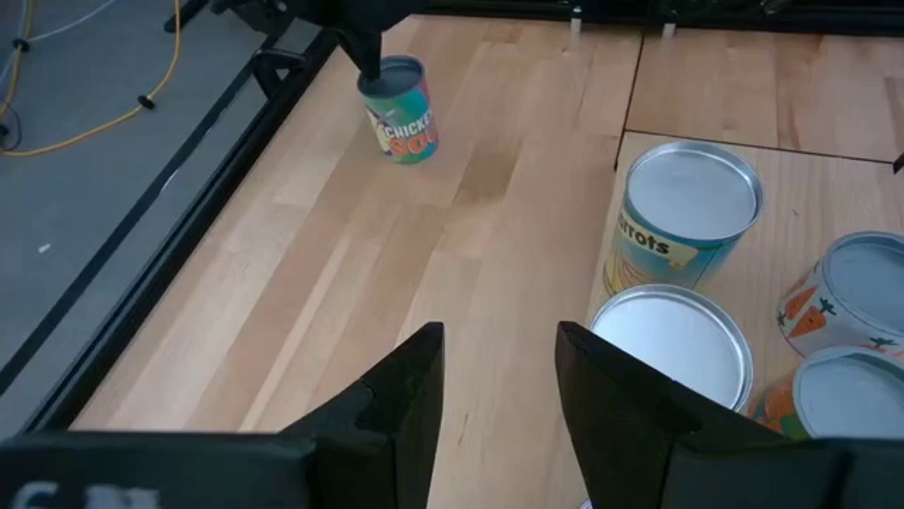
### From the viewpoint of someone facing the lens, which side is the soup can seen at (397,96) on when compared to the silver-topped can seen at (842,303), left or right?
right

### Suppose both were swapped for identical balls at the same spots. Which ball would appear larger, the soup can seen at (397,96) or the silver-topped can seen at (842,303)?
the silver-topped can

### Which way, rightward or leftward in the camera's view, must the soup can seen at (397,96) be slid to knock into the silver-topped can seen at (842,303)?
rightward

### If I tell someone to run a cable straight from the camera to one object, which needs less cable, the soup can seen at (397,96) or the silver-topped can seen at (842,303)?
the silver-topped can

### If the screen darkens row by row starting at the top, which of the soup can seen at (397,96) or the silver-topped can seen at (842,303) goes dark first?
the soup can

